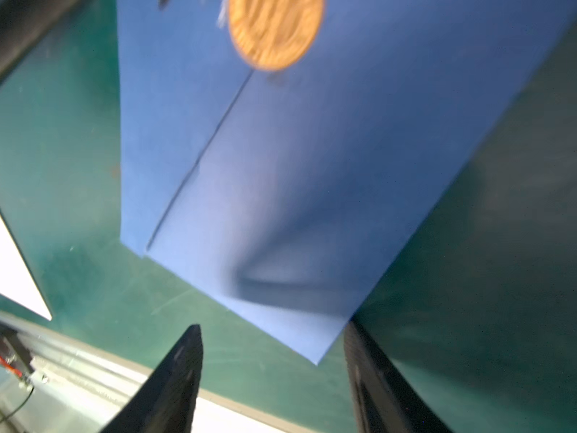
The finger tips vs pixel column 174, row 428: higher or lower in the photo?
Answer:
In the photo, the finger tips appear higher than pixel column 174, row 428.
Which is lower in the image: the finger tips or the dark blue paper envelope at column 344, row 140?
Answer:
The finger tips are lower in the image.
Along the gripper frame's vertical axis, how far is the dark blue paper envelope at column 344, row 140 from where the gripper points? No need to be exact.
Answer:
It's 7 centimetres up.
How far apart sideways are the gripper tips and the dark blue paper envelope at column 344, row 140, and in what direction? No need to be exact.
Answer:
2 centimetres to the right or so.
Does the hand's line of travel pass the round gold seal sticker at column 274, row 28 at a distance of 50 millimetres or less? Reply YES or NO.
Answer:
NO
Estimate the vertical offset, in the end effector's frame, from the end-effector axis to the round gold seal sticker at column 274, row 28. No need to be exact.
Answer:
It's 10 centimetres up in the gripper's frame.
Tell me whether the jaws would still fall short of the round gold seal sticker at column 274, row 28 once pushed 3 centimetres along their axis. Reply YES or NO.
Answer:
NO
